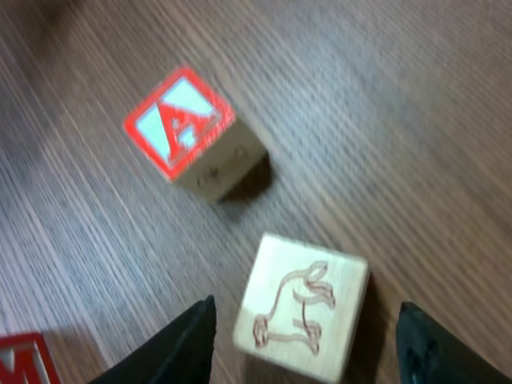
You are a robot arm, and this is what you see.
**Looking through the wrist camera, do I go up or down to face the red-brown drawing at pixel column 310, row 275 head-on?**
up

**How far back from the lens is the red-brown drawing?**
9 centimeters

